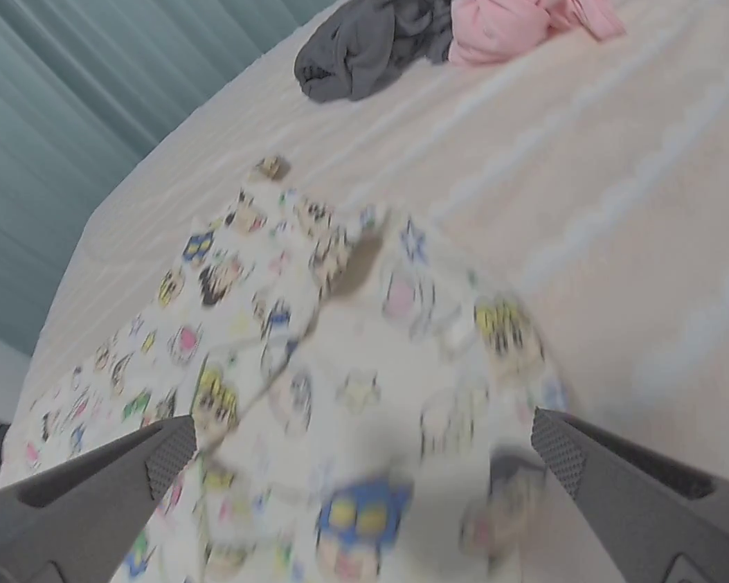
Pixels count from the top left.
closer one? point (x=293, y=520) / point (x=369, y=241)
That's point (x=293, y=520).
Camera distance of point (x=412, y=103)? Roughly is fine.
Its depth is about 32cm.
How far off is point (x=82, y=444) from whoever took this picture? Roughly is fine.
It's 30cm away.
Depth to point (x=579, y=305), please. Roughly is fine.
Approximately 15cm.
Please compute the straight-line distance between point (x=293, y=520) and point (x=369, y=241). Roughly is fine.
About 17cm.
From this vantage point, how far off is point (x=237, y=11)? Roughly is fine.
108cm from the camera.
